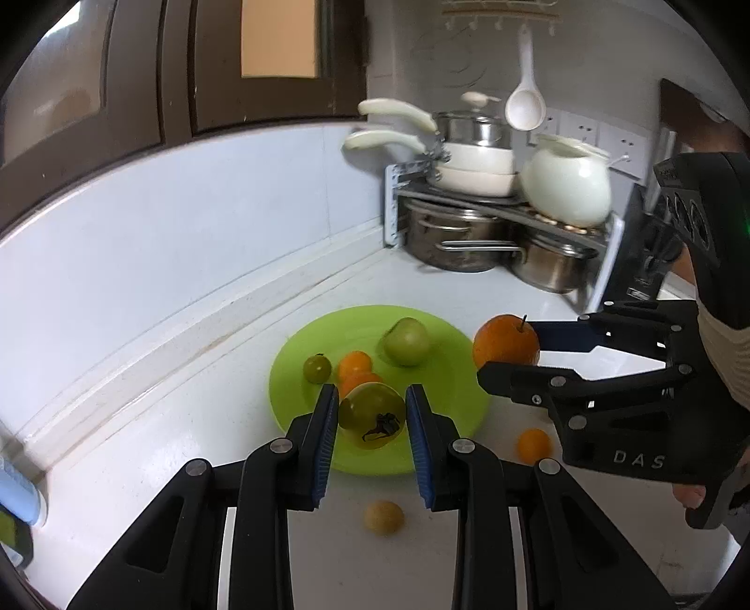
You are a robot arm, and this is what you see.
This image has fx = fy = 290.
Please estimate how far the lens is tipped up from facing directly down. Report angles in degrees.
approximately 56 degrees

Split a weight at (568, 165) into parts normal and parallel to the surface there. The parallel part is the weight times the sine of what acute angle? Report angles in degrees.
approximately 79 degrees

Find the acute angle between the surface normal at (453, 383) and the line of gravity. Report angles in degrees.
approximately 20 degrees

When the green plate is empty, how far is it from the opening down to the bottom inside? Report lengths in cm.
approximately 1.5 cm

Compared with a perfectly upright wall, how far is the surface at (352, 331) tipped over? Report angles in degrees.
approximately 73 degrees

